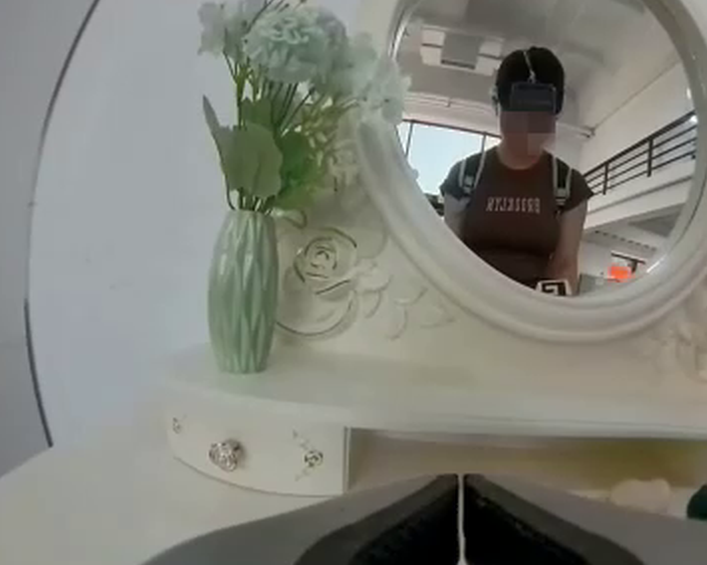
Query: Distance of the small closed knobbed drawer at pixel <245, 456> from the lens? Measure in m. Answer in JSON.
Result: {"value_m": 0.215}
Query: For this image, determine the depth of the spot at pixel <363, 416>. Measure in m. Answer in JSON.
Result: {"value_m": 0.192}
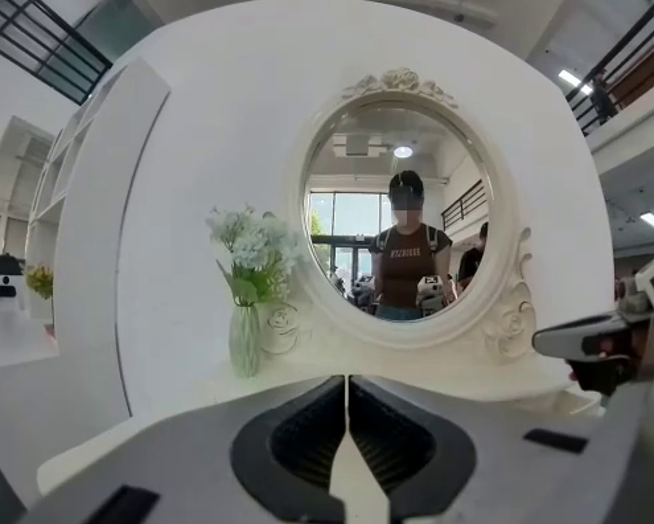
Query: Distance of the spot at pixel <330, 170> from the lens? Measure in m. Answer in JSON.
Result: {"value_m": 0.465}
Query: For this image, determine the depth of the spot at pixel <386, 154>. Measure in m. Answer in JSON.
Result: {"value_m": 0.453}
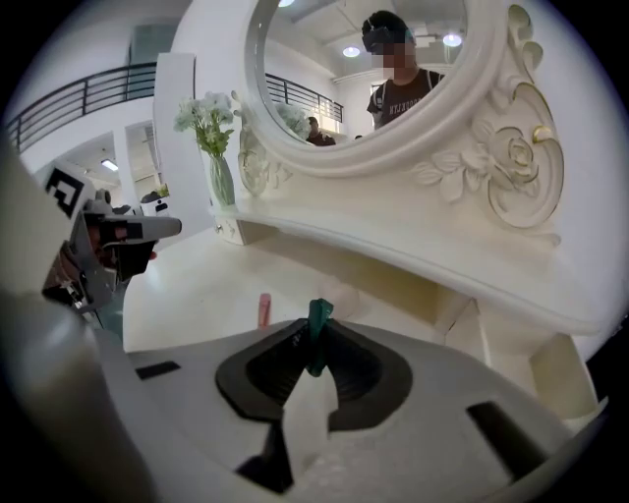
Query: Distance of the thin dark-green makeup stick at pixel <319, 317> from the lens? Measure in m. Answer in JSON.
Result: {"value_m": 0.100}
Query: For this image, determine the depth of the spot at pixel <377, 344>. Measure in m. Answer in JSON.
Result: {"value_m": 0.068}
